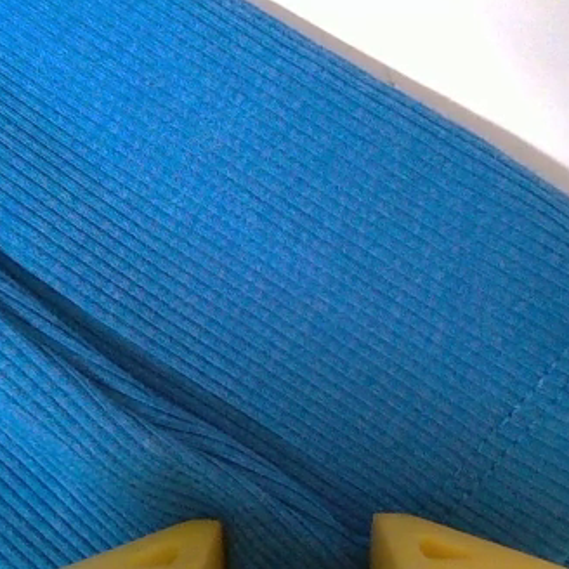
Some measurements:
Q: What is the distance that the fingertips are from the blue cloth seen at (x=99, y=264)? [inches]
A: about 1.9 in
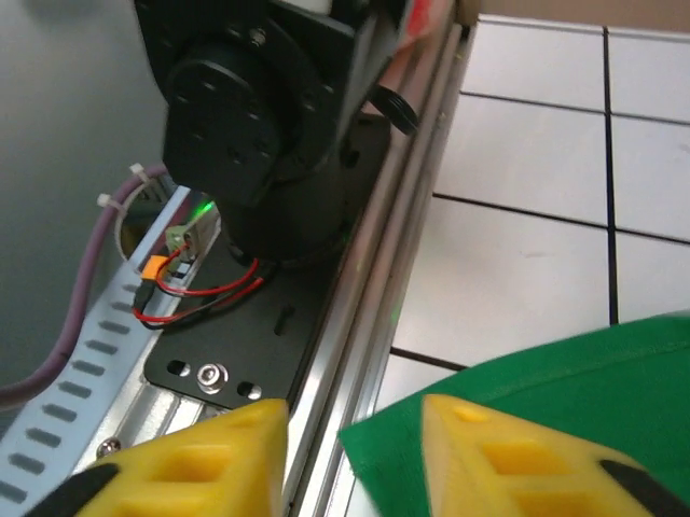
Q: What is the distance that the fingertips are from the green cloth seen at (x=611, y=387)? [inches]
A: about 5.5 in
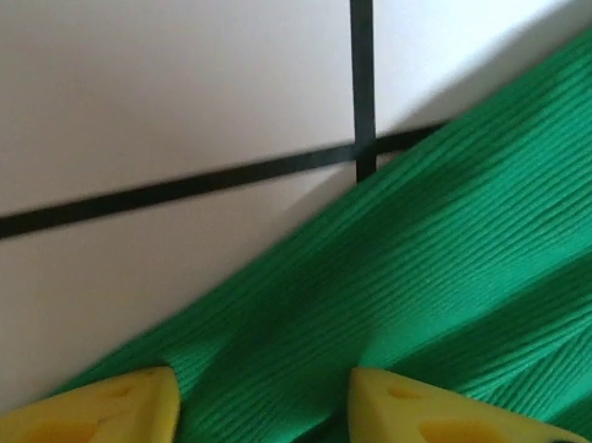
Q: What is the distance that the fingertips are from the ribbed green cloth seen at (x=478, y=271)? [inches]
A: about 1.9 in
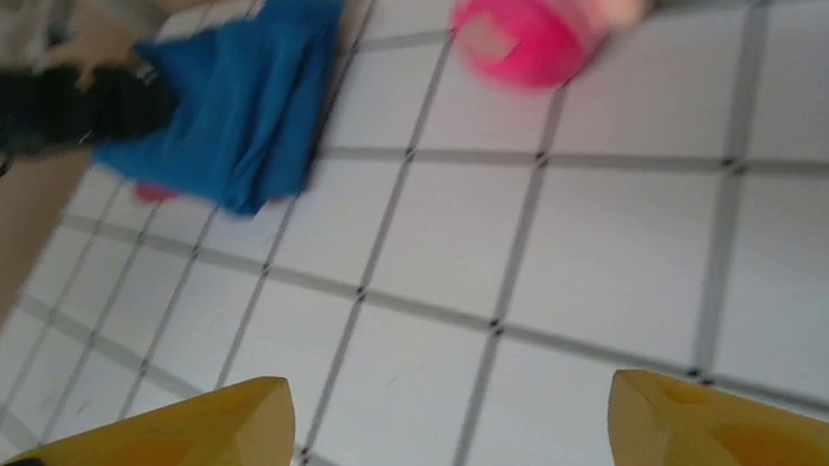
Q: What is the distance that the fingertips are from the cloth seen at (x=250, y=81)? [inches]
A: about 14.3 in
